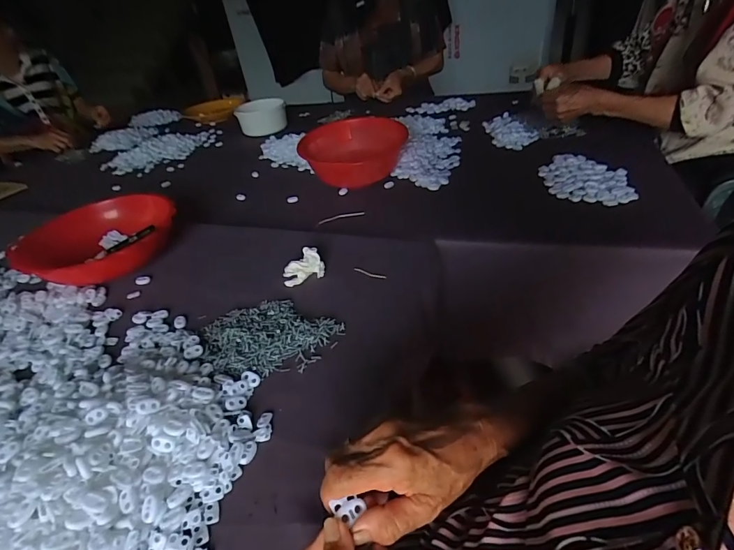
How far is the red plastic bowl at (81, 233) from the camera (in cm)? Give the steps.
Edge pixels: (9, 265), (175, 209)
Physical size ≈ 29.5 cm
Size in pixels = √((175 − 9)² + (265 − 209)²) = 175 px
Focal length ≈ 410 px
Depth = focal length × physical size ÷ size in pixels = 410 × 29.5 ÷ 175 = 69.1 cm
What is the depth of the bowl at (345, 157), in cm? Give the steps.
Edge pixels: (299, 155), (409, 133)
Physical size ≈ 24.8 cm
Size in pixels = √((409 − 299)² + (155 − 133)²) = 112 px
Depth = focal length × physical size ÷ size in pixels = 410 × 24.8 ÷ 112 = 90.8 cm
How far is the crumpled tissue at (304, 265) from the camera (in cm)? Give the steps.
Edge pixels: (284, 268), (325, 267)
Physical size ≈ 6.1 cm
Size in pixels = √((325 − 284)² + (268 − 267)²) = 41 px
Depth = focal length × physical size ÷ size in pixels = 410 × 6.1 ÷ 41 = 61.0 cm
